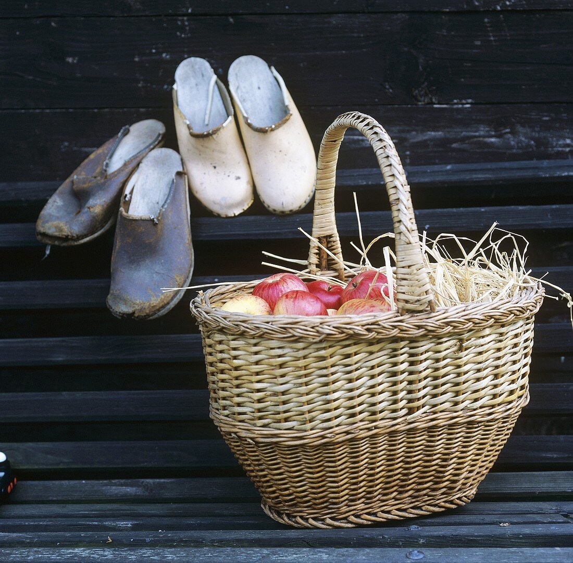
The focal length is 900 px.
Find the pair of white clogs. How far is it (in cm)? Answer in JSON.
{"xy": [260, 135], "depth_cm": 131.1}
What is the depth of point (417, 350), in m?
1.005
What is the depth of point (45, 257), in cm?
134.7
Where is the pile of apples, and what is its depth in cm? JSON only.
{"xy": [314, 297], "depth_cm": 105.4}
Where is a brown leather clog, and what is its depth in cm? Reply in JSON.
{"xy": [152, 240], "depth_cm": 125.8}
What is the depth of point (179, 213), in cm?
128.9
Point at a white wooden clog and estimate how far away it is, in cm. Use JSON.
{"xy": [210, 139], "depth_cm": 130.6}
